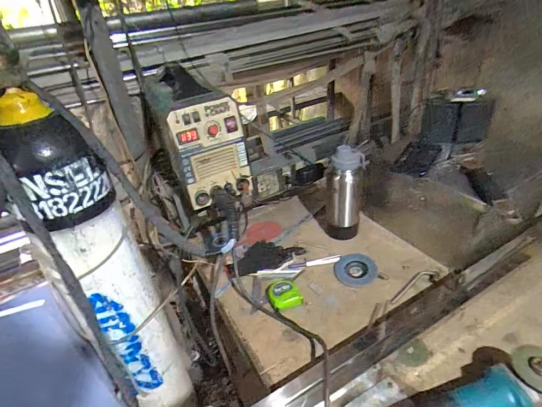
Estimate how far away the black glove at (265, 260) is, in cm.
85.4
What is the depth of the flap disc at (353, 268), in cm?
79.2
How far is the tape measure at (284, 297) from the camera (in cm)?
73.2
